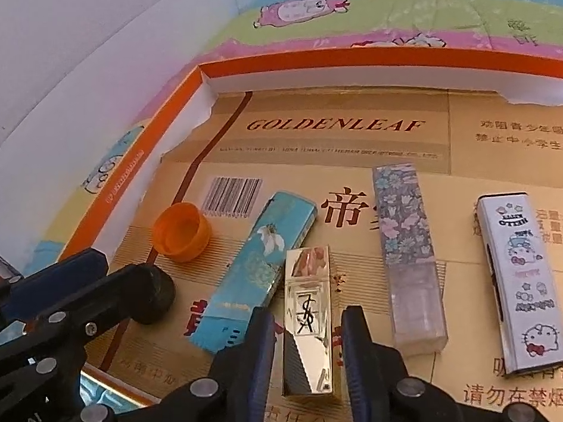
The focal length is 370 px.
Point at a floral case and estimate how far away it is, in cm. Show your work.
Location: (404, 242)
Edge pixels: (384, 262), (434, 256)
Size in pixels = sqrt((434 - 384)^2 + (262 - 256)^2) = 50 px
Actual size ≈ 1.9 cm
Depth = focal length * actual size / size in pixels = 370 * 1.9 / 50 = 14.1 cm
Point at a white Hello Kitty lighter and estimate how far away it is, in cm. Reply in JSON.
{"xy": [523, 284], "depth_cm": 12.3}
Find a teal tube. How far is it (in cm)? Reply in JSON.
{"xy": [258, 272], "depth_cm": 15.3}
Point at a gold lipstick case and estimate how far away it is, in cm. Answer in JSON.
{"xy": [308, 313], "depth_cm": 13.1}
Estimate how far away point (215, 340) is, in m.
0.139
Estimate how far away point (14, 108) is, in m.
0.194
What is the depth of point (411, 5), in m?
0.338
